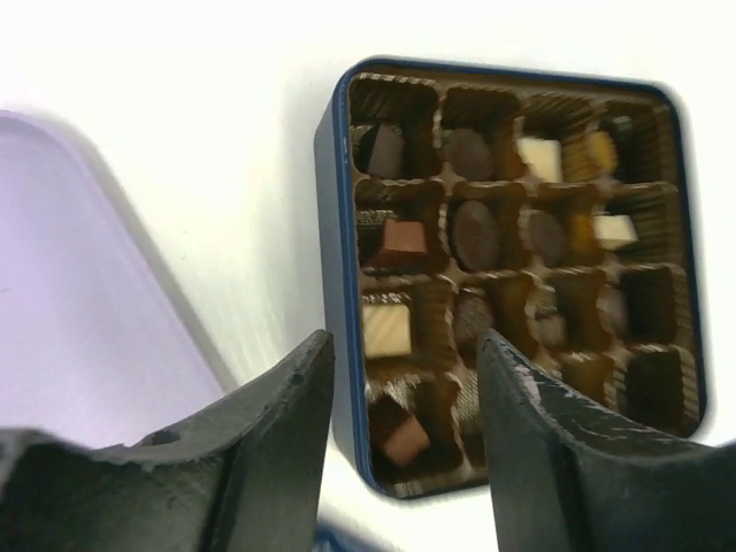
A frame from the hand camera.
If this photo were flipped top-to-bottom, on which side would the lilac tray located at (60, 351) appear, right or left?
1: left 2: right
1
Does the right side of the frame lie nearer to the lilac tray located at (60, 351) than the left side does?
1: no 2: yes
1
